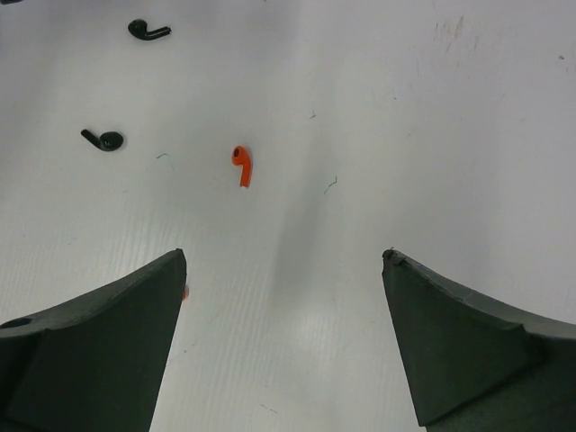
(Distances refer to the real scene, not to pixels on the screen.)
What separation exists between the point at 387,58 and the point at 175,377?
0.306m

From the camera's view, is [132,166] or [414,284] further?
[132,166]

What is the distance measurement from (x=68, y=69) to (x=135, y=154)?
88 mm

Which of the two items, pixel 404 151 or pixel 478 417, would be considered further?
pixel 404 151

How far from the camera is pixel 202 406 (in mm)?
261

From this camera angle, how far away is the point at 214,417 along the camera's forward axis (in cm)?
26.0

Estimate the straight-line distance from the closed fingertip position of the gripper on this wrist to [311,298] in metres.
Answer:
0.133

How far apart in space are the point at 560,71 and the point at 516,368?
13.59 inches

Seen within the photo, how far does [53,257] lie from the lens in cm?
26.4

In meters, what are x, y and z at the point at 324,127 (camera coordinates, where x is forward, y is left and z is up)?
(0.286, -0.030, 0.073)

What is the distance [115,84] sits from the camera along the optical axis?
0.916ft

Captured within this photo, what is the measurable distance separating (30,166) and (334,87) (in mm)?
248

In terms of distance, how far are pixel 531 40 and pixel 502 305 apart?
0.320m

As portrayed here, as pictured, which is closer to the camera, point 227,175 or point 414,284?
point 414,284

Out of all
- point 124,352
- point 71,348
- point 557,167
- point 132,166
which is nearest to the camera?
point 71,348

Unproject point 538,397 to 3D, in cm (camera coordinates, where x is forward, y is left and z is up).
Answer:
(6.1, -4.4, -3.2)

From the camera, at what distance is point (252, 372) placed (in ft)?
0.869

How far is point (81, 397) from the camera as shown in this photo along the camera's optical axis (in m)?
0.074

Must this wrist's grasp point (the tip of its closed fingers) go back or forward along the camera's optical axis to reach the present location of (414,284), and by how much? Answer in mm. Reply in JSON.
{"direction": "back", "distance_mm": 37}

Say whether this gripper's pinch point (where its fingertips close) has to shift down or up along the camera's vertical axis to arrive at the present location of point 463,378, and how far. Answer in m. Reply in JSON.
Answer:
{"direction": "down", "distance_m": 0.021}

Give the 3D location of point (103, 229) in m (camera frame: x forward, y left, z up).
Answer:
(0.268, 0.142, -0.010)

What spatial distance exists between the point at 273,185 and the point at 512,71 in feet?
0.755

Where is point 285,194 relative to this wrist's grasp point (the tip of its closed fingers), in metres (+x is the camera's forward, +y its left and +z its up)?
(0.129, 0.000, 0.035)

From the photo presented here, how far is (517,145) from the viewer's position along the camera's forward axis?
294 mm

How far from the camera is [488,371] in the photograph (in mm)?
72

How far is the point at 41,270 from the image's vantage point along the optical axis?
26.2cm

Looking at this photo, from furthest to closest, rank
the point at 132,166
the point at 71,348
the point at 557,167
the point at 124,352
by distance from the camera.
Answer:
the point at 557,167, the point at 132,166, the point at 124,352, the point at 71,348
